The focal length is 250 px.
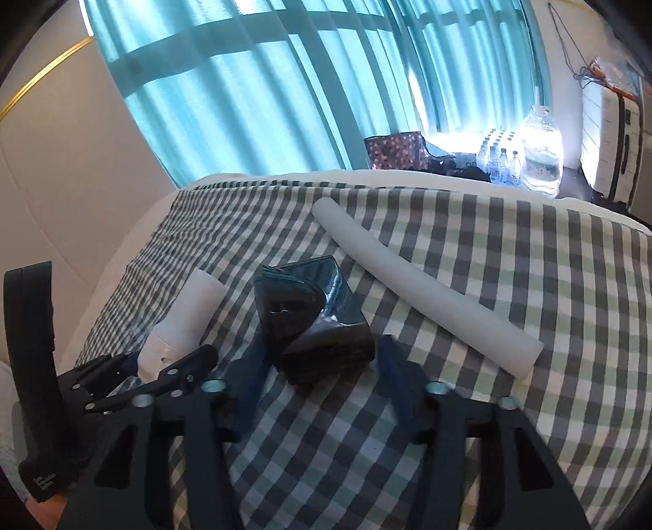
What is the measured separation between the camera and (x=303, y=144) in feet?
2.637

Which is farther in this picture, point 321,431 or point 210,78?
point 210,78

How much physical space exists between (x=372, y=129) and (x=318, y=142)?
1.831 feet

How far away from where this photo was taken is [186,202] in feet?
1.203

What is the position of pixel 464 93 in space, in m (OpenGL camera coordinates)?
(0.890, 1.156, -1.115)

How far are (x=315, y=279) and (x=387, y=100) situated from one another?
1.459 metres

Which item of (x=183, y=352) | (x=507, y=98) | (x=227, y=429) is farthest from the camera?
(x=507, y=98)

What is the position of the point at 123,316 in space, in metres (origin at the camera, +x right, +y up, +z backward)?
(-0.284, -0.059, -0.268)

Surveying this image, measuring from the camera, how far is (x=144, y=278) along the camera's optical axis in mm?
295

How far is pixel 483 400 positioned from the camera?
85 mm

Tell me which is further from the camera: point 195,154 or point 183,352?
point 195,154

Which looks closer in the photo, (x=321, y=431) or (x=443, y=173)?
(x=321, y=431)

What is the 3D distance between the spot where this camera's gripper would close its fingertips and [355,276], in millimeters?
49

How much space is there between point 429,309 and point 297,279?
0.069 m

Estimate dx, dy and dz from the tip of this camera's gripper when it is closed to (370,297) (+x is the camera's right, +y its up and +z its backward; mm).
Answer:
(25, 23, -16)

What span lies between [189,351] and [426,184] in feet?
0.696

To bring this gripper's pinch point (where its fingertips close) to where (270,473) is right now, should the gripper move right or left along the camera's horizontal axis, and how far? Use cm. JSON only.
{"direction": "left", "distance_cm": 2.9}

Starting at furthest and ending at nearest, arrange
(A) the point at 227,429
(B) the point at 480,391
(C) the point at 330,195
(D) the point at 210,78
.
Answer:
(D) the point at 210,78, (C) the point at 330,195, (B) the point at 480,391, (A) the point at 227,429

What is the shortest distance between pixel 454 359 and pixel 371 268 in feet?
0.237

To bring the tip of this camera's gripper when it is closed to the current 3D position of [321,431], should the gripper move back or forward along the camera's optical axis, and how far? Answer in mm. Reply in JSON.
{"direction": "back", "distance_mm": 25}

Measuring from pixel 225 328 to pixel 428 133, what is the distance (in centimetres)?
184.9

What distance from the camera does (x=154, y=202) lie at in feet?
1.527

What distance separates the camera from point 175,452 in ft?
0.370

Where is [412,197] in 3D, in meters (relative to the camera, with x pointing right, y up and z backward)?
(0.060, 0.052, -0.160)

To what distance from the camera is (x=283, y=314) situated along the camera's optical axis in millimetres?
112

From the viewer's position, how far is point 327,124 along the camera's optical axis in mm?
852

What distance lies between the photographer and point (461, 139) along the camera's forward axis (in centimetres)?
130.5
